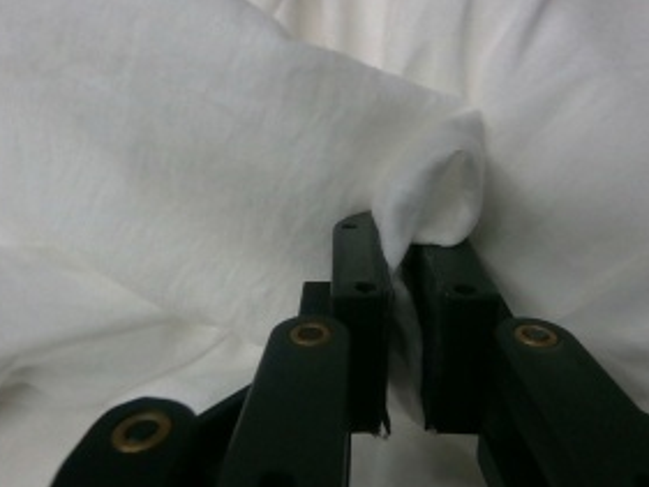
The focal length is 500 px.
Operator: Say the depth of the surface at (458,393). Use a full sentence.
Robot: The camera is separated from the surface at (458,393) by 7.9 cm.
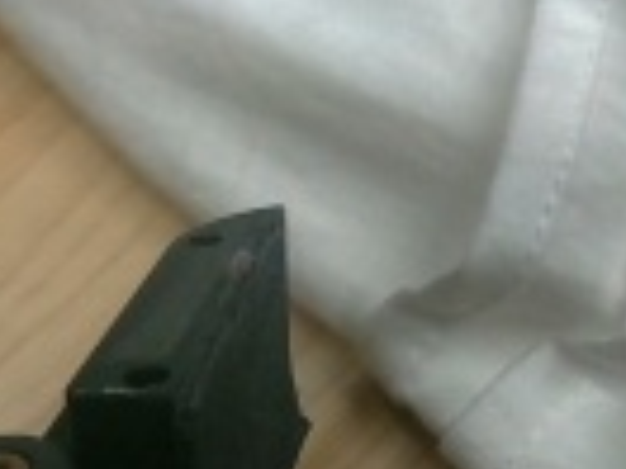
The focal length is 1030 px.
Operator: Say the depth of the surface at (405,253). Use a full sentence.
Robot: The camera is separated from the surface at (405,253) by 11.2 cm.
